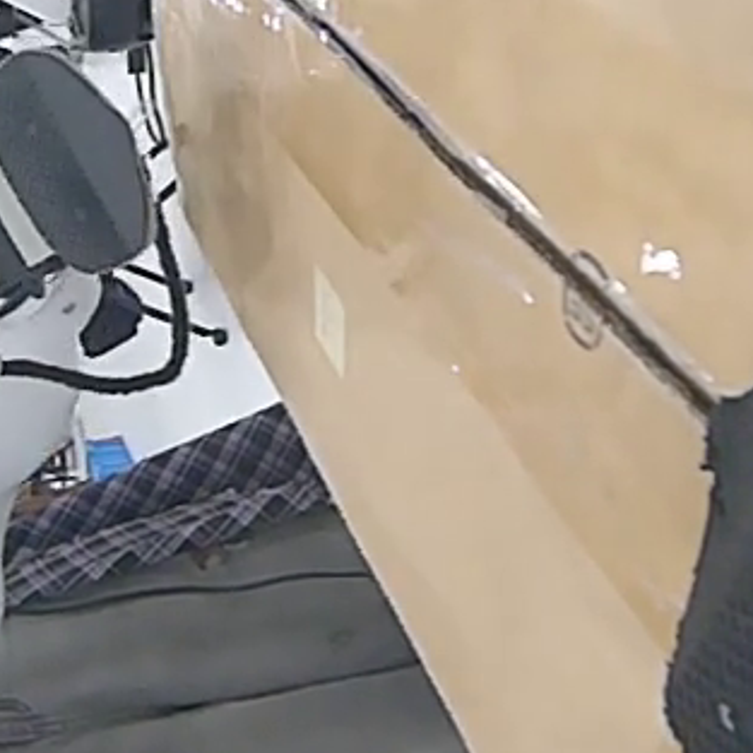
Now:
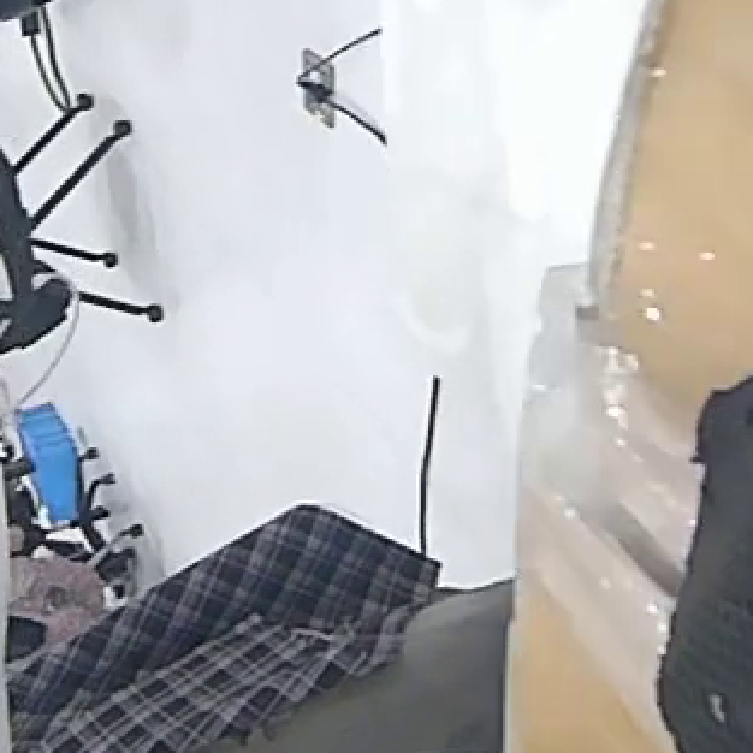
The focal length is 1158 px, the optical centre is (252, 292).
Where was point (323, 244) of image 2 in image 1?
hidden
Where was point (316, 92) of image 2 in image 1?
hidden
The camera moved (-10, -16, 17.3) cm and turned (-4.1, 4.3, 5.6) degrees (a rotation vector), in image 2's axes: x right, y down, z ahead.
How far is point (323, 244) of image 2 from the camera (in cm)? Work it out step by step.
Match in image 1: hidden, so can't triangulate
Depth by eye ≈ 219.0 cm
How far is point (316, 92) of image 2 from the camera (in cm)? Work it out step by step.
Match in image 1: hidden, so can't triangulate
Depth by eye ≈ 204.0 cm
